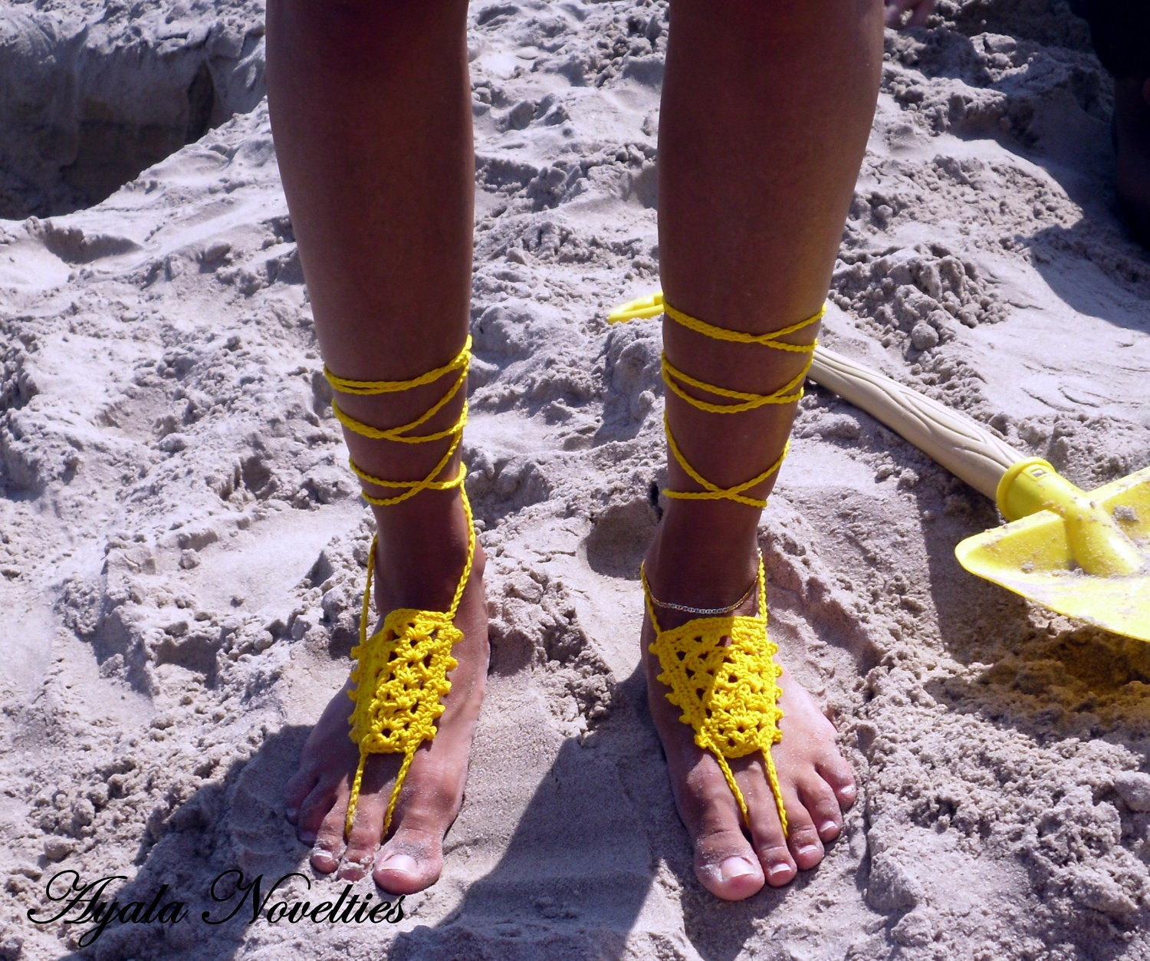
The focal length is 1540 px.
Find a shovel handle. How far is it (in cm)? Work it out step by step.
Pixel: (918, 420)
Edge pixels: (814, 358), (1005, 471)
Span in the image = √((1005 − 814)² + (471 − 358)²) = 222 px
Physical span ≈ 14.0 cm
Distance = focal length × physical span / span in the image = 1540 × 14.0 / 222 = 97.1 cm
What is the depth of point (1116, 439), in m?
0.958
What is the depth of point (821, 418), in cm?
102.9
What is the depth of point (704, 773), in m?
0.806
